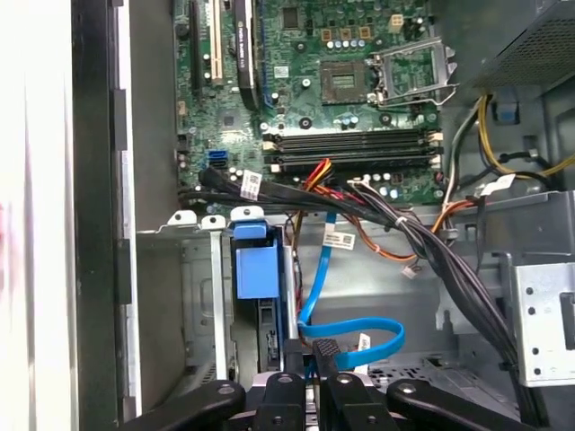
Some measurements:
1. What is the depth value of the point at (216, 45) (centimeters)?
32.4 cm.
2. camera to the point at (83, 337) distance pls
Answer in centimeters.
16.5 cm.
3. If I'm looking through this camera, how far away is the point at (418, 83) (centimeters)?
33.2 cm.
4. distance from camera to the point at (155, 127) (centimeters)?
25.5 cm.
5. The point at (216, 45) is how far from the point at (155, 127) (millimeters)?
119 mm.
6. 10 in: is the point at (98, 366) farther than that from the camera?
No.
